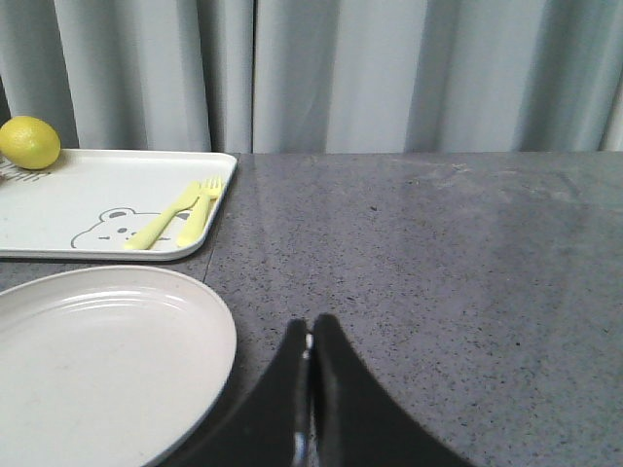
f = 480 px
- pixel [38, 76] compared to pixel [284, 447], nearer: pixel [284, 447]
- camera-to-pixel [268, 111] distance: 682 mm
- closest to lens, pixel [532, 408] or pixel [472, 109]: pixel [532, 408]
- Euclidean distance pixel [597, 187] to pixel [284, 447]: 656 mm
